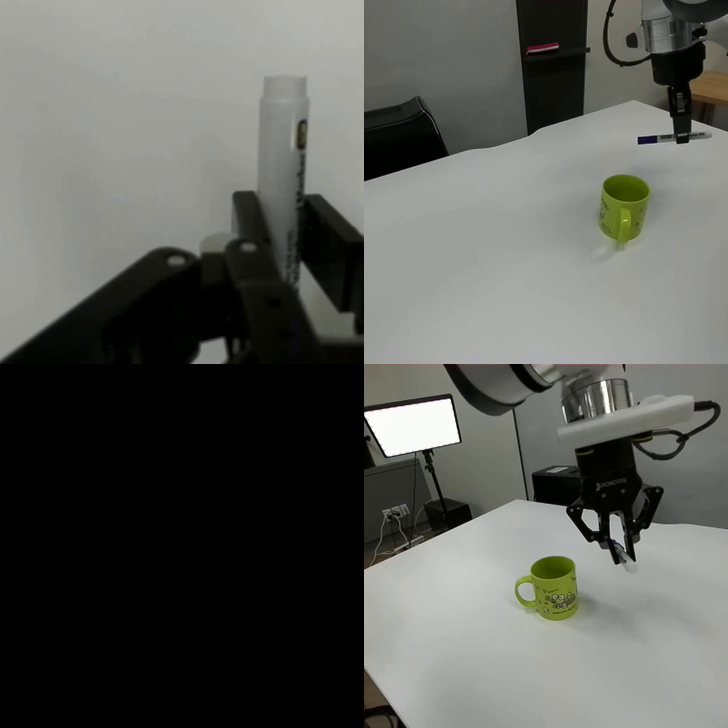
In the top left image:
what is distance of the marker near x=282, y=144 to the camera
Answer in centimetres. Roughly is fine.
About 16 centimetres from the camera.
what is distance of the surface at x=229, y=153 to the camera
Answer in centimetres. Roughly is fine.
About 32 centimetres from the camera.
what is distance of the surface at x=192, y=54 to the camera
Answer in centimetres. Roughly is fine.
About 32 centimetres from the camera.
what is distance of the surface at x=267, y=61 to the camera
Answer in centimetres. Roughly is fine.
About 31 centimetres from the camera.
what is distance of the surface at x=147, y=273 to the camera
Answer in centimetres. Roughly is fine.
About 12 centimetres from the camera.
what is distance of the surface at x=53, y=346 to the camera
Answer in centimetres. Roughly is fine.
About 9 centimetres from the camera.
